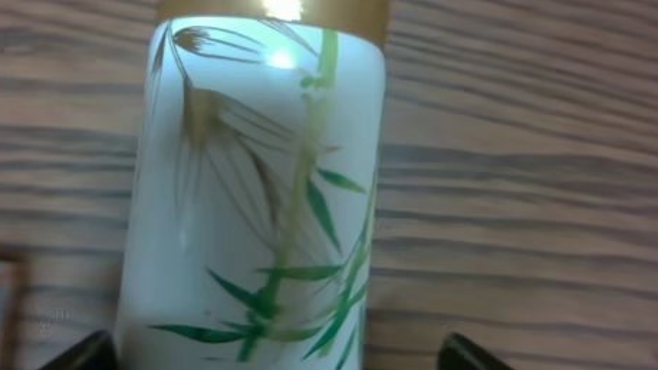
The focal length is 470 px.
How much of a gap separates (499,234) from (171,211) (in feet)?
0.309

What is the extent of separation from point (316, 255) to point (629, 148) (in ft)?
0.356

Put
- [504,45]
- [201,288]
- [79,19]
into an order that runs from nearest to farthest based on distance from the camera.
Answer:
[201,288], [79,19], [504,45]

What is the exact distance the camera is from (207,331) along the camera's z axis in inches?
3.15

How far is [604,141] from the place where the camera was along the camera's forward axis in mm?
142

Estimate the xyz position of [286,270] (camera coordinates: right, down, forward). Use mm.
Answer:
(-8, 15, 83)

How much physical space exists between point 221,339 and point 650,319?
0.130 m

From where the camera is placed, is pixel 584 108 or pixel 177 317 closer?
pixel 177 317

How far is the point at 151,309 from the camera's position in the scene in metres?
0.081

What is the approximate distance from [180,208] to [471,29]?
98mm

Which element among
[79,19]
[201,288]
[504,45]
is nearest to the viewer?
[201,288]

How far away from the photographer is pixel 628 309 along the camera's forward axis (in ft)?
0.473

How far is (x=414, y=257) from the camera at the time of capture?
0.132 meters

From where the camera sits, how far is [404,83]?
0.132 metres

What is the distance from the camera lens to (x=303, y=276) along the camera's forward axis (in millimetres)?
84

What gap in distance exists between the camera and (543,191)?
0.139 meters

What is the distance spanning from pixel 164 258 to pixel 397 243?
70 mm

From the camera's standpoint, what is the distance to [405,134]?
13.2cm

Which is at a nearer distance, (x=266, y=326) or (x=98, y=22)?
(x=266, y=326)

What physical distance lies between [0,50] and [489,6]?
133 mm

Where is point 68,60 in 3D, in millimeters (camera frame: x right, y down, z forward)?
(-68, -33, 115)

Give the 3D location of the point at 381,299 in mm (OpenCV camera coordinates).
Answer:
(14, 31, 131)
